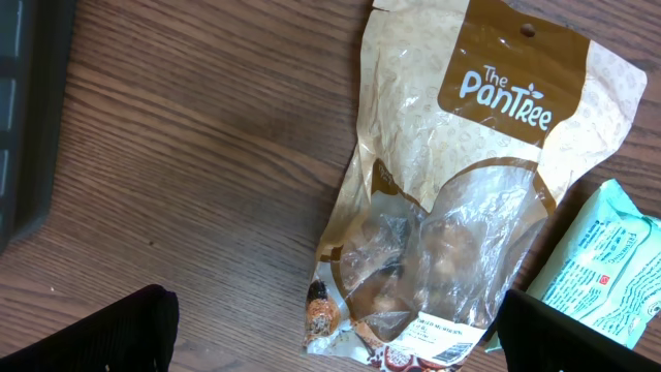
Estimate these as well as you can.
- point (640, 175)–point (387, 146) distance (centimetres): 16.0
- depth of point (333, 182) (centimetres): 21.2
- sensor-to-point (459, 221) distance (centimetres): 17.5
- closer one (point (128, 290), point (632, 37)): point (632, 37)
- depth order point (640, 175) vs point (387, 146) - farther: point (640, 175)
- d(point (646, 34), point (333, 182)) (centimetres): 19.1
